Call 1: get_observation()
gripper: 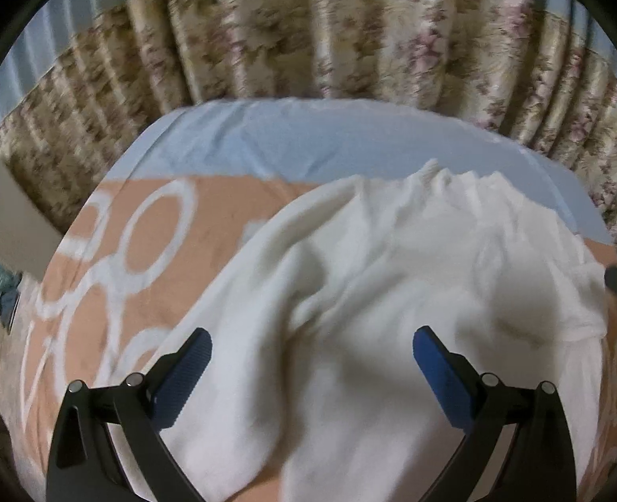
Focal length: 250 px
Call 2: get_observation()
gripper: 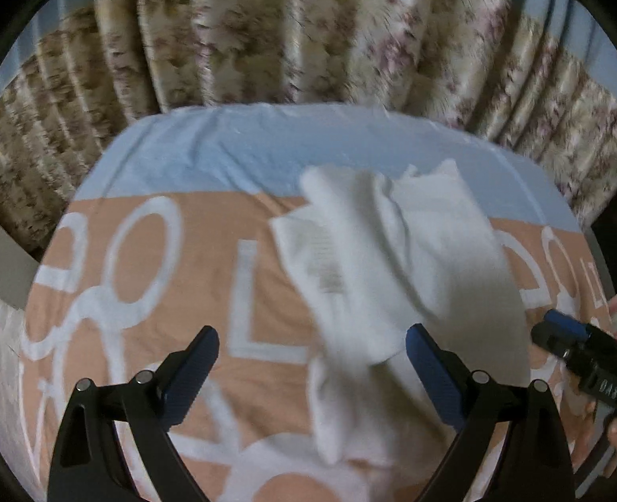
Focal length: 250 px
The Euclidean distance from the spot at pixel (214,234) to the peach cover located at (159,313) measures 3.7 in.
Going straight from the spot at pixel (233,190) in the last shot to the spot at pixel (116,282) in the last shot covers 6.5 in.
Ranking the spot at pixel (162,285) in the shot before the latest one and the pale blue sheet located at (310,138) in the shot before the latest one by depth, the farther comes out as the pale blue sheet located at (310,138) in the shot before the latest one.
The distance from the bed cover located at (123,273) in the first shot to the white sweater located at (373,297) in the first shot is 9.6 in.
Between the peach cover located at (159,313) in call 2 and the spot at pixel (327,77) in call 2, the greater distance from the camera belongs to the spot at pixel (327,77) in call 2.
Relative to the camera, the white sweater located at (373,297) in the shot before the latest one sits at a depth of 6.9 in.
